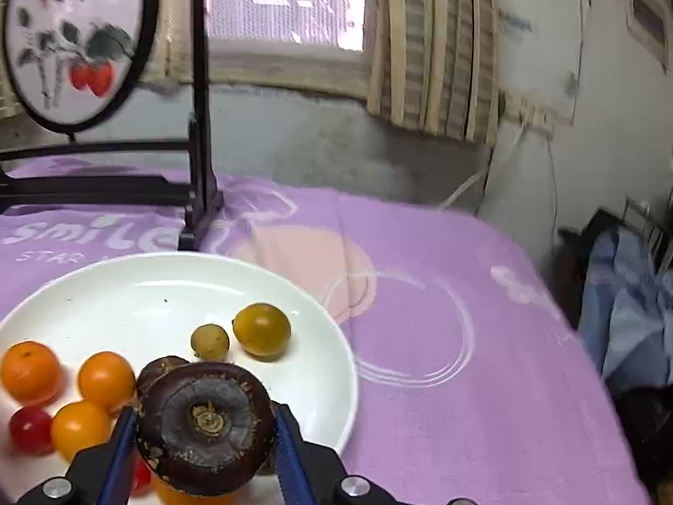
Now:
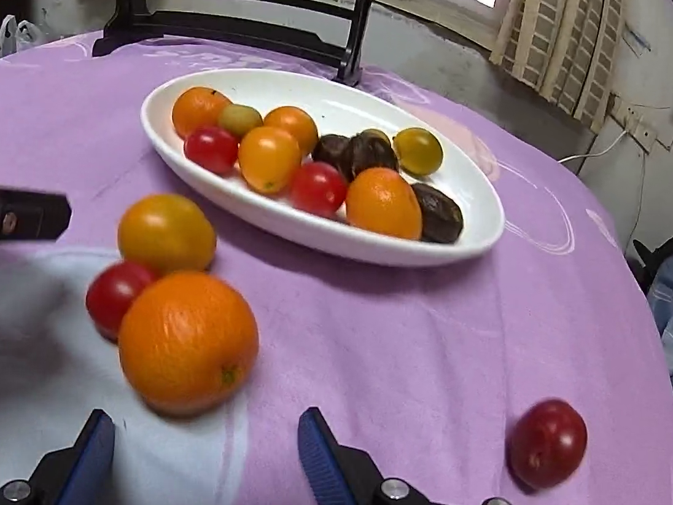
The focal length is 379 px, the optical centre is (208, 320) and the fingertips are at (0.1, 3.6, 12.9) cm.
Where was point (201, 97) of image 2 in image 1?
[19, 361]
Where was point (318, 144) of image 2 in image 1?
[136, 387]
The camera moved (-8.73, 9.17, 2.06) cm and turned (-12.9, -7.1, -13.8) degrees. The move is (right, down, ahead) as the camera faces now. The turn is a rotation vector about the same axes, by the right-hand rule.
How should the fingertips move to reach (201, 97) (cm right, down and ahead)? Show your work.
Match in image 1: (19, 361)
Lens distortion: too large to triangulate
Estimated depth ≈ 21.2 cm
Right of the camera ≈ -0.4 cm
Down from the camera ≈ -14.2 cm
Offset = (right, down, depth) − fingertips = (-0.4, -14.2, 21.2) − (0.1, 3.6, 12.9) = (-0.5, -17.8, 8.3) cm
Between the fingers? no
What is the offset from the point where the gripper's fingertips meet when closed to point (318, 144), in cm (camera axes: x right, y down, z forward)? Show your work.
Match in image 1: (136, 387)
Lens distortion: too large to triangulate
Estimated depth ≈ 21.5 cm
Right of the camera ≈ 7.0 cm
Down from the camera ≈ -11.2 cm
Offset = (right, down, depth) − fingertips = (7.0, -11.2, 21.5) − (0.1, 3.6, 12.9) = (6.9, -14.8, 8.6) cm
Between the fingers? no
